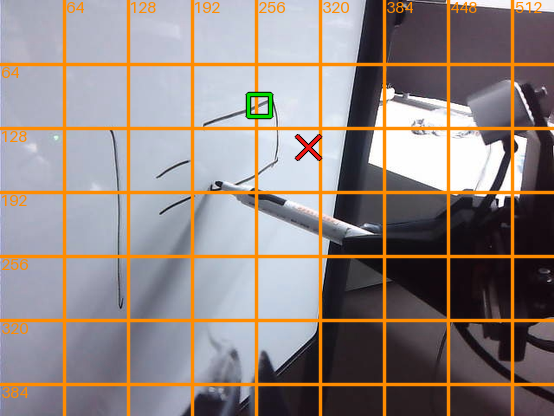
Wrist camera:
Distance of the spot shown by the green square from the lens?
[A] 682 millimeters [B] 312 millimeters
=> B
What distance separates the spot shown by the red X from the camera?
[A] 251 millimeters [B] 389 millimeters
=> B
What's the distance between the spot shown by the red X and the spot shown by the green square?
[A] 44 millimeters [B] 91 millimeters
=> B
